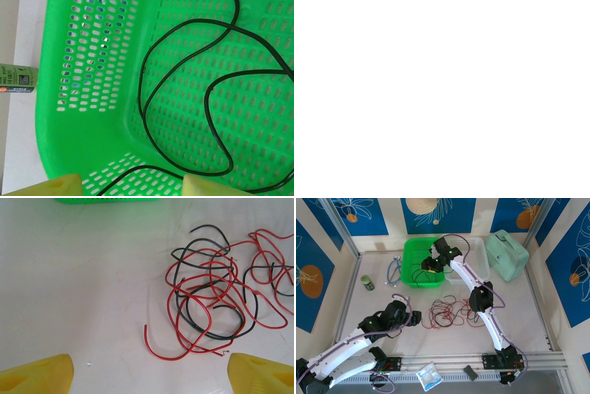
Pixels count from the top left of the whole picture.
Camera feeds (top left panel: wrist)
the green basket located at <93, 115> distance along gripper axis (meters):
0.133
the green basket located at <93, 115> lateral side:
left
